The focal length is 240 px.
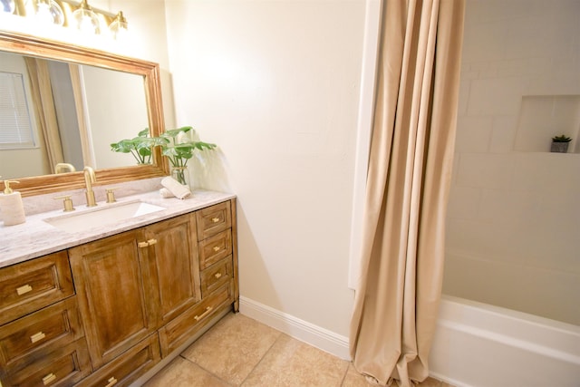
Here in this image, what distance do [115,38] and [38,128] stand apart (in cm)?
69

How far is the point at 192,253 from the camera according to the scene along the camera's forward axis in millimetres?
1429

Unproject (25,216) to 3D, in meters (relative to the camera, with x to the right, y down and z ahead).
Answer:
(-1.31, 0.11, 1.21)

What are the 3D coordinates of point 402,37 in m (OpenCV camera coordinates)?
(0.49, -0.67, 1.05)

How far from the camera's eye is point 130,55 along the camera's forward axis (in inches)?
62.4

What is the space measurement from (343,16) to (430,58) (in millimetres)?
462

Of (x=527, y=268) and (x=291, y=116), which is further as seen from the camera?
(x=527, y=268)

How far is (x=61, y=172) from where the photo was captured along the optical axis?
1352 mm

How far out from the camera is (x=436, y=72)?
1016 mm

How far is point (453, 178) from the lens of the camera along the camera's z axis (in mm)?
1917

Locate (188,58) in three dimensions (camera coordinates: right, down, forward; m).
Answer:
(-0.69, -0.93, 1.68)

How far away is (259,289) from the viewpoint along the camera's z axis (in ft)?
5.74

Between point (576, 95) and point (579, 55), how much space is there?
238 millimetres

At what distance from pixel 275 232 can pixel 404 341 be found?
2.99 ft

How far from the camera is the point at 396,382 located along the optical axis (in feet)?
4.34

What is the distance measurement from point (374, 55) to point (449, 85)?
34cm

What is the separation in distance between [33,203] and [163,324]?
918 millimetres

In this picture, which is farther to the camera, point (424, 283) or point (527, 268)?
point (527, 268)

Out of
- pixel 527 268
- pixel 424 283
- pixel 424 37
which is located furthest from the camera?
pixel 527 268

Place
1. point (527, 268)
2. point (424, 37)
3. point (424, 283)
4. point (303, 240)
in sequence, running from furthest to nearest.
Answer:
point (527, 268) > point (303, 240) > point (424, 283) > point (424, 37)

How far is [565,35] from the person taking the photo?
154 cm

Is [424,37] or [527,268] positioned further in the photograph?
[527,268]

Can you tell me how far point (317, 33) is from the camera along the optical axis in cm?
124
